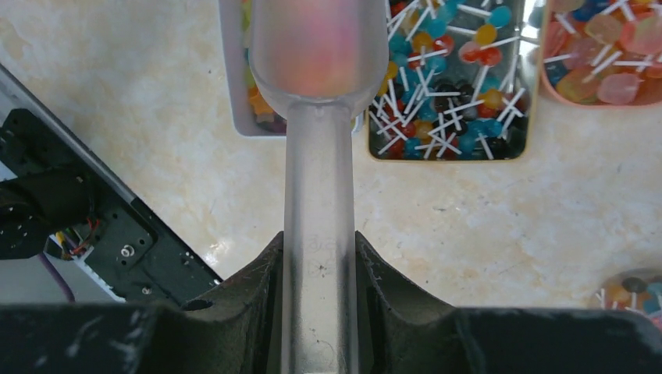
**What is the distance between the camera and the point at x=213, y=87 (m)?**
~0.315 meters

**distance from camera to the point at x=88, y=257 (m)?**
~0.395 meters

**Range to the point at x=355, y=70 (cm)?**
~13.2 centimeters

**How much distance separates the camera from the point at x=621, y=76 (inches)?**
~9.0 inches

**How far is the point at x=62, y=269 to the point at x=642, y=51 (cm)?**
~60.0 centimeters

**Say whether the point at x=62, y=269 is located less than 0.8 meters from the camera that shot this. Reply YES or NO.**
YES

